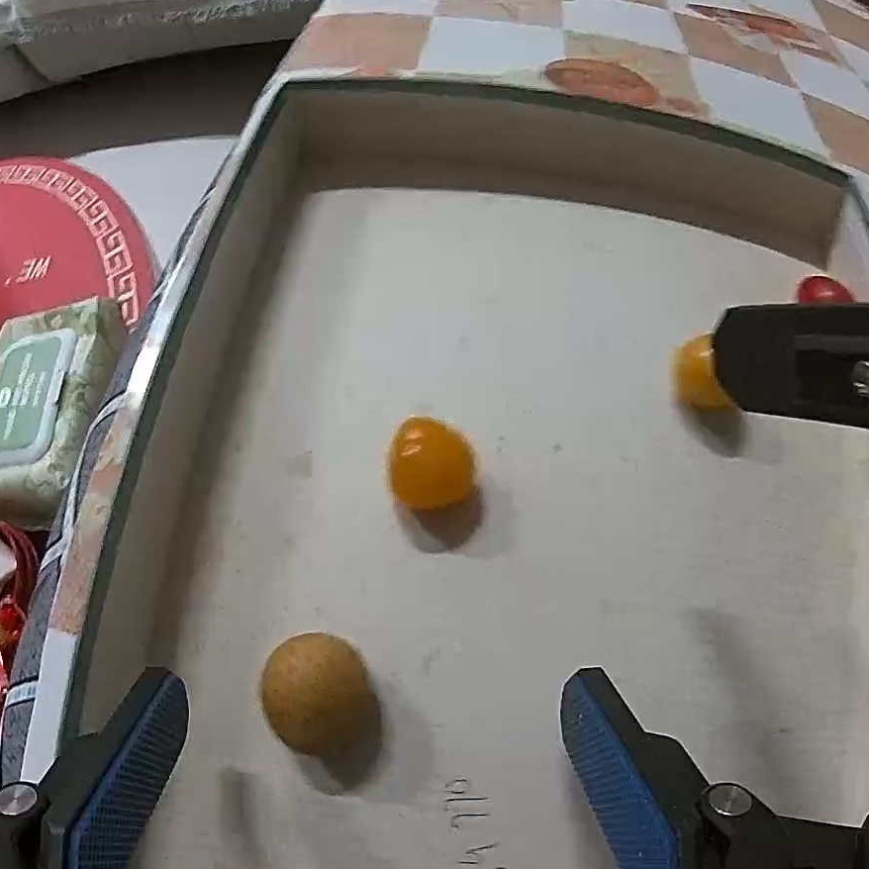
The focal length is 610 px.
Q1. If this picture were rotated 180 degrees, would the brown fruit at (320,702) end up to the left or right of the red cherry tomato at (820,286)?
Options: left | right
A1. right

Q2. Using column numbers that increase to the right, is the column of the brown fruit at (320,702) the bigger number compared with the red cherry tomato at (820,286)?
Options: no | yes
A2. no

